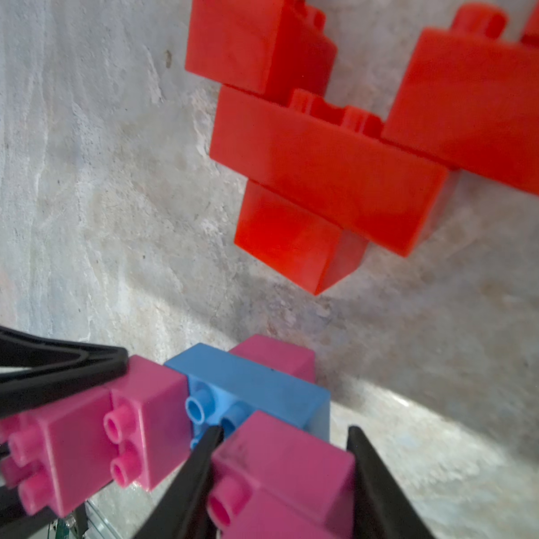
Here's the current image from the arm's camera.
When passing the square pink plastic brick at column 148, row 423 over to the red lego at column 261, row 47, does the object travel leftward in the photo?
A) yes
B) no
B)
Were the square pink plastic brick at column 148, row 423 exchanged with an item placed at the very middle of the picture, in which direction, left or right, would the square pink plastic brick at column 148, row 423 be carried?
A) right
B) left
A)
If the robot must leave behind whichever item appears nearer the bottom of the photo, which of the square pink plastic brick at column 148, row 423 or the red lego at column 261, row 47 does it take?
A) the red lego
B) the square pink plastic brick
A)
